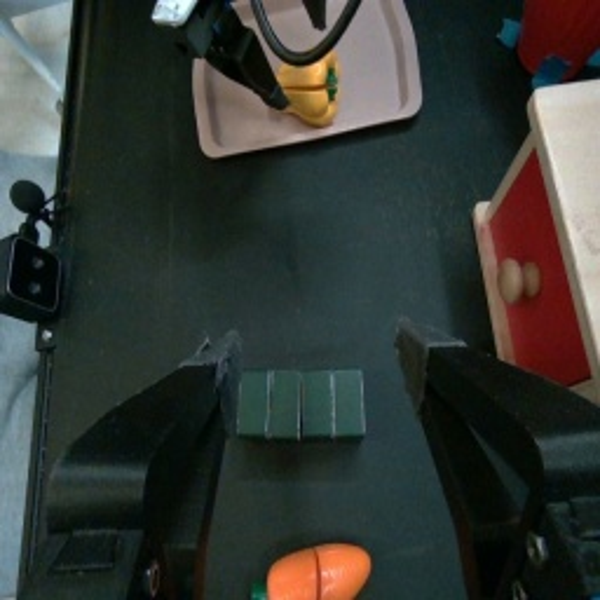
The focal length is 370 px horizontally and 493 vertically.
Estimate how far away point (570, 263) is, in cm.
20.0
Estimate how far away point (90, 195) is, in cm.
35.8
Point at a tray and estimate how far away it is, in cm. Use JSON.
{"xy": [235, 123], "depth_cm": 36.9}
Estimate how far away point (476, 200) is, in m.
0.328
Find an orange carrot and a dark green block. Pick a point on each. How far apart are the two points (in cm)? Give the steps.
Orange carrot: at (317, 573), depth ≈ 22.7 cm
Dark green block: at (305, 404), depth ≈ 25.2 cm
Offset in the image plane ≈ 7.4 cm
Depth offset = 25.2 − 22.7 = 2.5 cm
Straight-line distance = √(offset in the image plane² + depth offset²) = √(7.4² + 2.5²) = 7.8 cm
